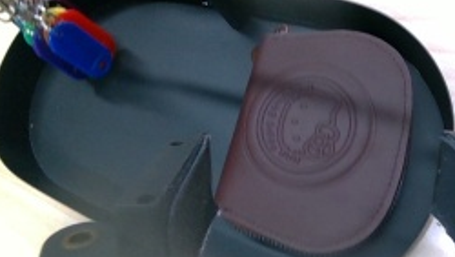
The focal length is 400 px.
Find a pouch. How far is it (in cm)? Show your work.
Position in the image: (317, 152)
Edges: (291, 250), (349, 31)
Apparent size = sqrt((349 - 291)^2 + (250 - 31)^2) = 227 px
Real size ≈ 10.8 cm
Distance = focal length * real size / apparent size = 400 * 10.8 / 227 = 19.0 cm
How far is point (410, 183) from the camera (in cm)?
19.1
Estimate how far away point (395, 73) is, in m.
0.184
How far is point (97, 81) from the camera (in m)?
0.277
